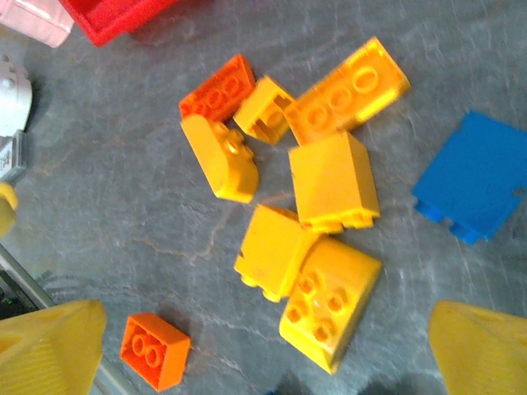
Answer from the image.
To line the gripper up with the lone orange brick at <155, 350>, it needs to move 8 cm left.
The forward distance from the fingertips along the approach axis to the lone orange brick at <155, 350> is 8 cm.
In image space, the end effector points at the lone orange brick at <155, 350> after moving down.
